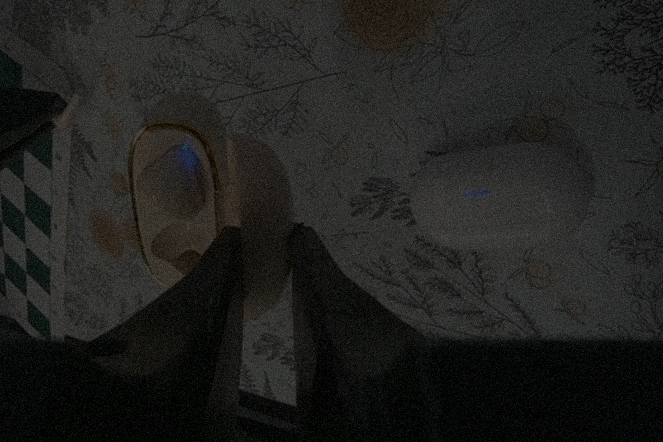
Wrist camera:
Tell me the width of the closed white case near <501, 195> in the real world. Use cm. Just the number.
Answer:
3.9
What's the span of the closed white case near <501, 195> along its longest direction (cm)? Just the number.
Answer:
6.6
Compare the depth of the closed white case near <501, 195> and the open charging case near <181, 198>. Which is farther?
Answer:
closed white case
